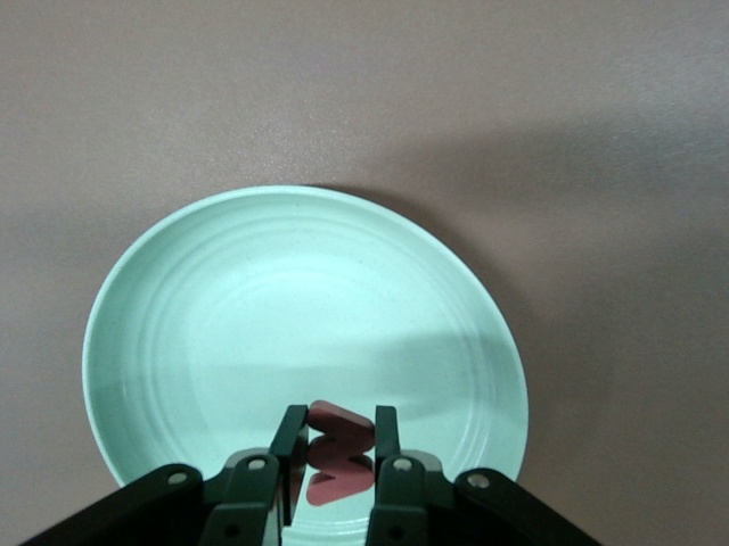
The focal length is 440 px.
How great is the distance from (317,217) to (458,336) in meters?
0.08

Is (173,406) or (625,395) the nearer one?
(625,395)

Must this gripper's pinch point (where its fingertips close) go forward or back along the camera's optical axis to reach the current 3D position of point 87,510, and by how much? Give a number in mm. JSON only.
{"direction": "back", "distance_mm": 67}

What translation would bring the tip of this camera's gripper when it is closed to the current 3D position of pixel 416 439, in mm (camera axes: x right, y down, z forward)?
(33, 15, 44)

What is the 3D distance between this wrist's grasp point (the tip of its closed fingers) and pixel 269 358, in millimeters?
65

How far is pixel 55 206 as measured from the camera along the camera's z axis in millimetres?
211

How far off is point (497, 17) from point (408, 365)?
0.486 ft

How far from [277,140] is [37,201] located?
0.410ft

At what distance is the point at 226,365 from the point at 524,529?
0.16m

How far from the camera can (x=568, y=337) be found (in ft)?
0.64

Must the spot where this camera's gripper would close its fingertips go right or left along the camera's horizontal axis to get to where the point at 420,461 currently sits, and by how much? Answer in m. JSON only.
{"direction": "right", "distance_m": 0.025}

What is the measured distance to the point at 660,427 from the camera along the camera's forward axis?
20.1cm

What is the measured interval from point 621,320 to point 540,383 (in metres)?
0.04

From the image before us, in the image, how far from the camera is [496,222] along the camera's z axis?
0.19m

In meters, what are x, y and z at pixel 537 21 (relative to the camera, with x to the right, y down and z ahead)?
(0.065, -0.099, 0.168)

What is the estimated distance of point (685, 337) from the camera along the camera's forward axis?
0.624ft

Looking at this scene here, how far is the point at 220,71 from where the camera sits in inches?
7.36

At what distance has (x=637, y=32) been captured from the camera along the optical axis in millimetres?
165

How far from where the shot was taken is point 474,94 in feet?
0.58

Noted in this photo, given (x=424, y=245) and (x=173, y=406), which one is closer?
(x=424, y=245)

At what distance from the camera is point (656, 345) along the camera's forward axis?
193mm

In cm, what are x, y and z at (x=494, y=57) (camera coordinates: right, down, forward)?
(5.0, -8.7, 17.3)

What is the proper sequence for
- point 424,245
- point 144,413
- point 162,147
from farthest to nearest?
point 144,413 > point 162,147 > point 424,245

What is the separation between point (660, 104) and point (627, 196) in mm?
36

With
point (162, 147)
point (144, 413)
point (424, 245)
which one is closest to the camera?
point (424, 245)

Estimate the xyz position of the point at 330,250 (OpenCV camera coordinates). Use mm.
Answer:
(-16, -12, 192)

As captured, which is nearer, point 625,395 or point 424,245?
point 424,245
